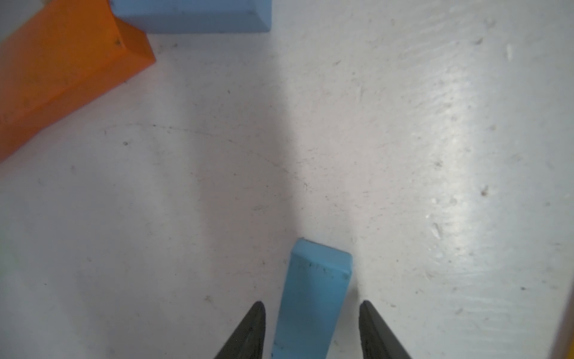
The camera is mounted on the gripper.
Prompt: The gripper tips — how far from the light blue block seen at (316, 279) in millimeters?
Response: About 18mm.

